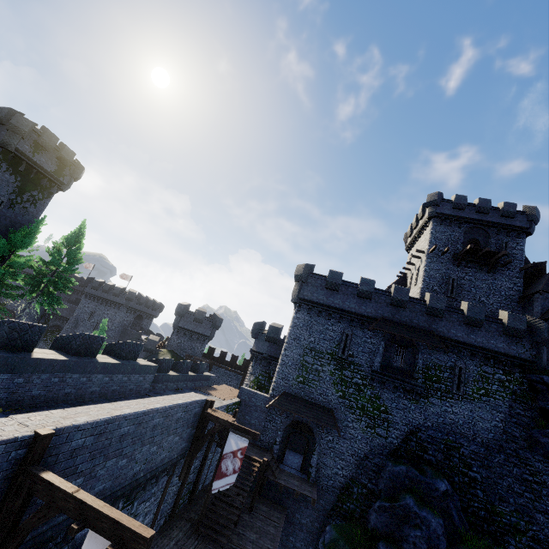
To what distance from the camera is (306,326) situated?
2591 cm

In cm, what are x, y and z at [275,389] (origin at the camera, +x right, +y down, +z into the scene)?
(11, 1021, 2447)

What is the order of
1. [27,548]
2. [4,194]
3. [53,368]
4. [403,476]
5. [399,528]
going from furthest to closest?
1. [4,194]
2. [403,476]
3. [399,528]
4. [53,368]
5. [27,548]

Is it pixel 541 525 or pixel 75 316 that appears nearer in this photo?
pixel 541 525

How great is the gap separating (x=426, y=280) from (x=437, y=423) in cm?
1512

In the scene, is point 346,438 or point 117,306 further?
point 117,306

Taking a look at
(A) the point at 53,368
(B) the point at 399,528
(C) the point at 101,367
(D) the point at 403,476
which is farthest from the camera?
(D) the point at 403,476

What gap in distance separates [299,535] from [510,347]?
2212 cm

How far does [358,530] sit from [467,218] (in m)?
32.5

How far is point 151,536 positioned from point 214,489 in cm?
1015

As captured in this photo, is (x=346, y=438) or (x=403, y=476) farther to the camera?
(x=346, y=438)

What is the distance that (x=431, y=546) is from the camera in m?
16.5

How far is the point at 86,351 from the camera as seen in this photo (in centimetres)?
1202

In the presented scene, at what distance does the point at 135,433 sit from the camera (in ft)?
31.8

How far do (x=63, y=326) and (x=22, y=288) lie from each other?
3782cm

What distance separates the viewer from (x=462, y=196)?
32875mm

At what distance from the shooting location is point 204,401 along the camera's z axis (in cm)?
1505

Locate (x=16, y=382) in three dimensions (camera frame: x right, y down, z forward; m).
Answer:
(-8.42, 3.52, 8.97)

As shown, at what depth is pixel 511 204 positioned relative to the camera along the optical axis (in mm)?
31547

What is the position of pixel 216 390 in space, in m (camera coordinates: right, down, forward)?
(-5.18, 10.41, 24.58)

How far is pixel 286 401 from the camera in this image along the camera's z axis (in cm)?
2361

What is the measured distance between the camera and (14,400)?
903cm

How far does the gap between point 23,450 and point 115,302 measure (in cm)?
5157
